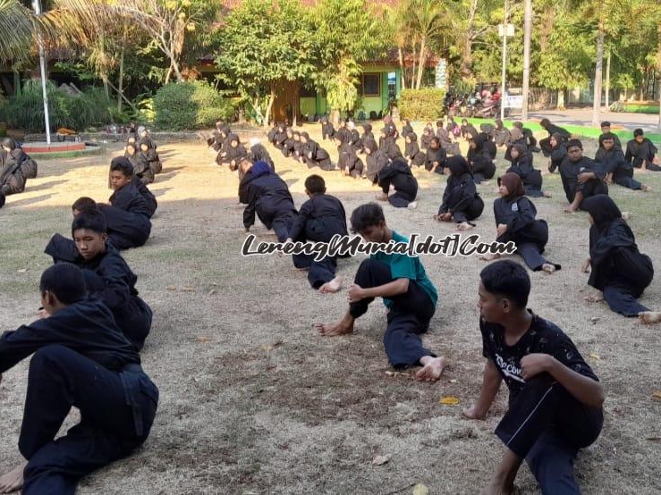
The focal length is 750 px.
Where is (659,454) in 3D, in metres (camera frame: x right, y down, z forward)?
(1.62, 1.02, 3.62)

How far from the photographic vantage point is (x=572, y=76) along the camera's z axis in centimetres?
4151

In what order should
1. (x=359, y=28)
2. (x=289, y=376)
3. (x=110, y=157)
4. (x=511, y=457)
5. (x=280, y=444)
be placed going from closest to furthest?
(x=511, y=457) < (x=280, y=444) < (x=289, y=376) < (x=110, y=157) < (x=359, y=28)

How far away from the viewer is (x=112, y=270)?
194 inches

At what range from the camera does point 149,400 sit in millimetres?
3771

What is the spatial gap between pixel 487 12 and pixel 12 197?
3114cm

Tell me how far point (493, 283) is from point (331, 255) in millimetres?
4425

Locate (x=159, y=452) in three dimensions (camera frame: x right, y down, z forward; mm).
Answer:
(-862, 1040, 3879)

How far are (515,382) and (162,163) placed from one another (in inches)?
595

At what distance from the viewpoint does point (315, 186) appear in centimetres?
773

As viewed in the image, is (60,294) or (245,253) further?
(245,253)

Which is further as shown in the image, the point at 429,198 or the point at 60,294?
the point at 429,198

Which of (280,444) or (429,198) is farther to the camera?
(429,198)

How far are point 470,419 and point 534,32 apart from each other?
40.5 metres

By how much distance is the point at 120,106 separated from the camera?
26229 mm

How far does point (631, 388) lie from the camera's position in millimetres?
4453

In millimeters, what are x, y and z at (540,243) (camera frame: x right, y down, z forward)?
(2241, -43, 7901)

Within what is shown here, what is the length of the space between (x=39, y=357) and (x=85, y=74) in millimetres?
25156

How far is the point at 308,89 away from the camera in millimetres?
30781

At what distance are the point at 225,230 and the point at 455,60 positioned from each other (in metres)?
28.7

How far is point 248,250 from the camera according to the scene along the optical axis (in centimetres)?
867

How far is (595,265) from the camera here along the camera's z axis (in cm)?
610

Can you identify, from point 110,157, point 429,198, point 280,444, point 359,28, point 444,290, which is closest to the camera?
point 280,444
